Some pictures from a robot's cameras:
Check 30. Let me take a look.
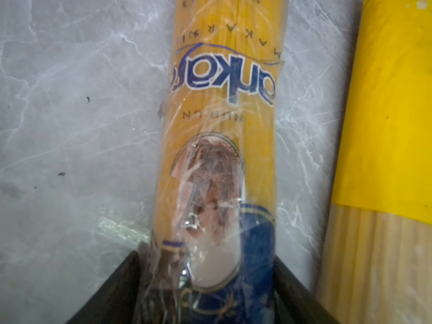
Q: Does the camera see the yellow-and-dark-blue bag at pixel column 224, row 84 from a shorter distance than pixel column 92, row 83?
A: Yes.
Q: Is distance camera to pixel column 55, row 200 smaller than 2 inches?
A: No.
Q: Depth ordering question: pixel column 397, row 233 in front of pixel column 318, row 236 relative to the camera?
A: Yes.
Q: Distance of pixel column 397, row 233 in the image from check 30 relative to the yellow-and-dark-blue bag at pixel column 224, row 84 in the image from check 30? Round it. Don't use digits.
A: Four inches.
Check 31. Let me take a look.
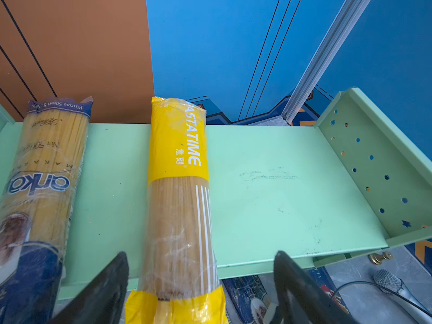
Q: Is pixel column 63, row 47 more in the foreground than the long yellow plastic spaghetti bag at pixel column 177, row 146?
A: No.
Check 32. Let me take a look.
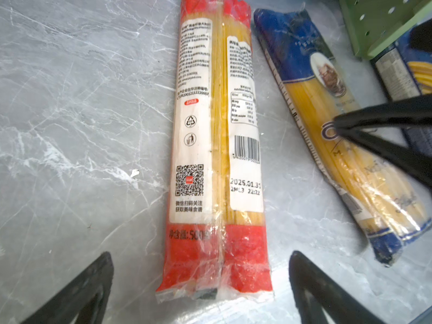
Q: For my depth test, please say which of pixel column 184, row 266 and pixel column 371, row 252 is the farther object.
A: Pixel column 371, row 252.
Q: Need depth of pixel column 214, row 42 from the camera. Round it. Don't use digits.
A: Seven inches.
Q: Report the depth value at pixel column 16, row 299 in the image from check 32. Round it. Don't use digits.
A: Five inches.
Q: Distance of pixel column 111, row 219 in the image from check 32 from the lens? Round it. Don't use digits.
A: Six inches.
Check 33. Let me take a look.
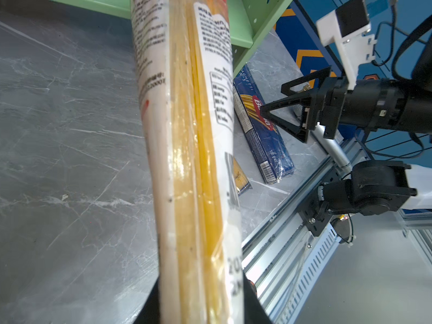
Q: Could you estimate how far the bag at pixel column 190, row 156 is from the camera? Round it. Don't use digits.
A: Three inches.
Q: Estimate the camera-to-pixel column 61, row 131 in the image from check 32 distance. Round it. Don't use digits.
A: Six inches.
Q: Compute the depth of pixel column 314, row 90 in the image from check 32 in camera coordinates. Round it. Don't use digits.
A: Eight inches.
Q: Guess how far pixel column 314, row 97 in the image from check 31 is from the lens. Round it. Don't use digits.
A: Twenty-nine inches.
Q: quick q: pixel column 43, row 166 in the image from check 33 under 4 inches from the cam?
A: No.
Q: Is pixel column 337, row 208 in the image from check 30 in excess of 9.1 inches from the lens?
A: No.
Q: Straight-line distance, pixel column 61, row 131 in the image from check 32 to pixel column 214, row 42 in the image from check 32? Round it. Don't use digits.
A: Six inches.
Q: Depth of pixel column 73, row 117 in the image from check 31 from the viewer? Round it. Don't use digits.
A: Nine inches.
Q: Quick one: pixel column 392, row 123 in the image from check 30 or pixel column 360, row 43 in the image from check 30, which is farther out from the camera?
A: Pixel column 360, row 43 in the image from check 30.
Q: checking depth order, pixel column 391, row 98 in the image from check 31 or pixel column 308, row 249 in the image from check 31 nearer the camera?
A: Pixel column 308, row 249 in the image from check 31.
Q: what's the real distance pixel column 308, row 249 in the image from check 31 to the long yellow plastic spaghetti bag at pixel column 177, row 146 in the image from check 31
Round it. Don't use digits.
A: Eight inches.
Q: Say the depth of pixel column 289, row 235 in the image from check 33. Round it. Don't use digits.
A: Fifteen inches.
